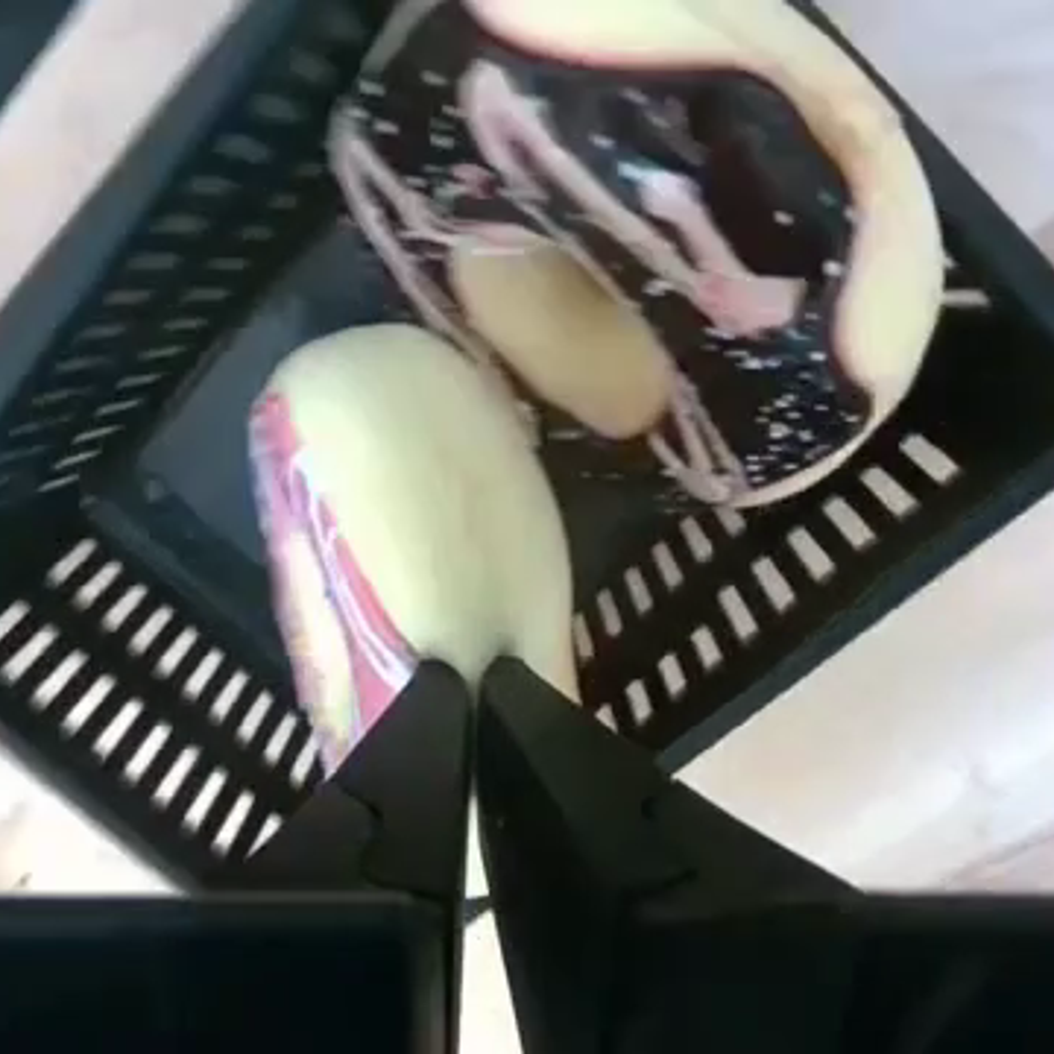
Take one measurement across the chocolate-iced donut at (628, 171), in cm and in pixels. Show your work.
Real size ~ 6.5 cm
Edges: (379, 253), (941, 253)
Apparent size = 941 - 379 = 562 px
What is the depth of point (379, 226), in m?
0.122
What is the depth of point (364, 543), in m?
0.116
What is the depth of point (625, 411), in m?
0.124
